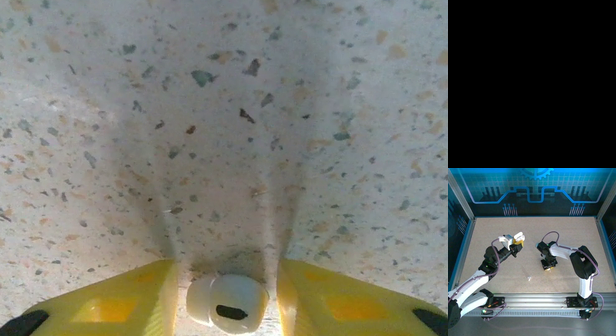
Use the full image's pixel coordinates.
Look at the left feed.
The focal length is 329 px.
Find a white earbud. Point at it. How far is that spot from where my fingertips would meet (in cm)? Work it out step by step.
Where the fingertips would meet: at (226, 276), depth ≈ 9.3 cm
White earbud: at (226, 302), depth ≈ 8.4 cm
Ahead = object depth - fingertip depth = 8.4 - 9.3 = -0.9 cm
Right of the fingertips ≈ 0.0 cm
Down from the fingertips ≈ 0.4 cm
Total distance = √(ahead² + right² + down²) = √((-0.9)² + 0.0² + 0.4²) = 1.0 cm
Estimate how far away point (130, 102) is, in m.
0.067
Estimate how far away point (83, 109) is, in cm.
6.8
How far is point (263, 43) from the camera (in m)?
0.060
